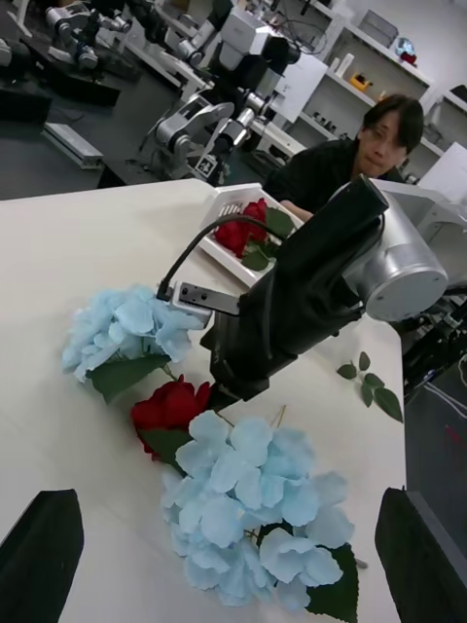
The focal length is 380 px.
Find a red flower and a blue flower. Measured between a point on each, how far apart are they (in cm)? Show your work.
Red flower: at (179, 403), depth ~ 36.2 cm
Blue flower: at (133, 323), depth ~ 36.6 cm
Gap in the image plane ~ 8.8 cm
Depth gap = 36.6 - 36.2 = 0.4 cm
Total distance = sqrt(gap in the image plane**2 + depth gap**2) = sqrt(8.8**2 + 0.4**2) = 8.8 cm
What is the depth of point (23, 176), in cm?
206.6
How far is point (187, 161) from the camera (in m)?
2.36
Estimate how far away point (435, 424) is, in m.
2.59
